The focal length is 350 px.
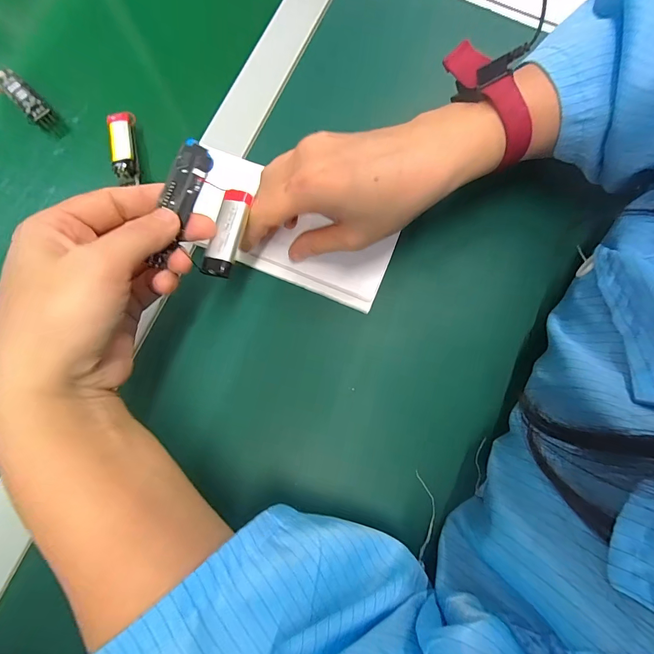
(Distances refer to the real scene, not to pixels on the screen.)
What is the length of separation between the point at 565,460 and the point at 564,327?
0.295 ft

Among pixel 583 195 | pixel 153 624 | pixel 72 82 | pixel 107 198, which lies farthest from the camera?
pixel 72 82

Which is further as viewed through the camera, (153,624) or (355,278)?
(355,278)

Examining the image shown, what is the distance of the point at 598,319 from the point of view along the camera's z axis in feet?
0.63

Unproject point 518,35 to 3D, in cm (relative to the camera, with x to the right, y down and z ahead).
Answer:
(17.9, -27.2, 32.7)

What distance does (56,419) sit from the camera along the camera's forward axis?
0.14 meters

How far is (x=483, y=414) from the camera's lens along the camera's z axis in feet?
0.80

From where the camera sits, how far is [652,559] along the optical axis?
11.2 centimetres

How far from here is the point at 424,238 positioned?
26.3 cm

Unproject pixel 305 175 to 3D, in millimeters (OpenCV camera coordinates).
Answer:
(-11, -81, 188)

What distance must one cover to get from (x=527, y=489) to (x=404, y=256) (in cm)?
16.5

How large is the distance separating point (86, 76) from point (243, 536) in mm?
889

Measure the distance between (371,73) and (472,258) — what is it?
0.27m

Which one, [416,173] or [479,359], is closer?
[416,173]

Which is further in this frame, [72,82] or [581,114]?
[72,82]

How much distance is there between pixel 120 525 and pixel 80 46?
85.9 cm

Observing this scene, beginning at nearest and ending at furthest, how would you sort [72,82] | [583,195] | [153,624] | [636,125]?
[153,624], [636,125], [583,195], [72,82]

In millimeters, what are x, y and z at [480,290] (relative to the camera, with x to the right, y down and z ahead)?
(116, -28, 267)

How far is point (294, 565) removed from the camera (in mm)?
165

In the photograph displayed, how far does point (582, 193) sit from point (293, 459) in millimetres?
289

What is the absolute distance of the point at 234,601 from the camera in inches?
5.85

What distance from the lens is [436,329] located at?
0.26 m

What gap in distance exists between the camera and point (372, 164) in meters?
0.19
